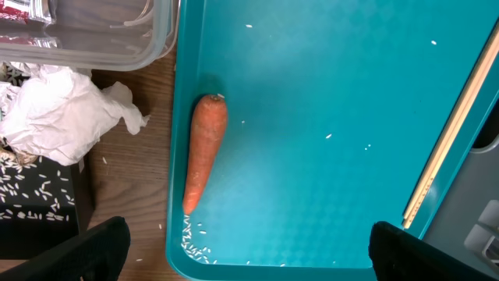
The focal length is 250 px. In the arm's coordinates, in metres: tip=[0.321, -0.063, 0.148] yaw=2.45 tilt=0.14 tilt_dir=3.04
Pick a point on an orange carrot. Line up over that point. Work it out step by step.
Orange carrot: pixel (208, 125)
Going straight down, the gripper lands at: (230, 116)
Offset right in the picture ≈ -0.018 m
Offset up in the picture ≈ 0.000 m
Picture right, in the arm's axes = (cos(yaw), sin(yaw)) = (cos(2.45), sin(2.45)) = (-0.770, 0.638)
Picture up, in the arm's axes = (-sin(yaw), cos(yaw)) = (-0.638, -0.770)
Move = offset right · picture right + offset up · picture up = -0.018 · (-0.770, 0.638) + 0.000 · (-0.638, -0.770) = (0.014, -0.011) m
Target = tip + move = (0.321, -0.063) + (0.014, -0.011) = (0.335, -0.074) m
Length of the move = √(0.014² + (-0.011)²) = 0.018 m
Lined up already (within 0.02 m)? 0.018 < 0.02, so yes
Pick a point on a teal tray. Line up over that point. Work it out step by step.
Teal tray: pixel (338, 74)
Going straight down, the gripper lands at: (230, 116)
Offset right in the picture ≈ 0.099 m
Offset up in the picture ≈ 0.038 m
Picture right, in the arm's axes = (cos(yaw), sin(yaw)) = (cos(2.45), sin(2.45)) = (-0.770, 0.638)
Picture up, in the arm's axes = (-sin(yaw), cos(yaw)) = (-0.638, -0.770)
Move = offset right · picture right + offset up · picture up = 0.099 · (-0.770, 0.638) + 0.038 · (-0.638, -0.770) = (-0.100, 0.034) m
Target = tip + move = (0.321, -0.063) + (-0.100, 0.034) = (0.221, -0.029) m
Length of the move = √((-0.100)² + 0.034²) = 0.106 m
Lined up already (within 0.02 m)? 0.106 ≥ 0.02, so no
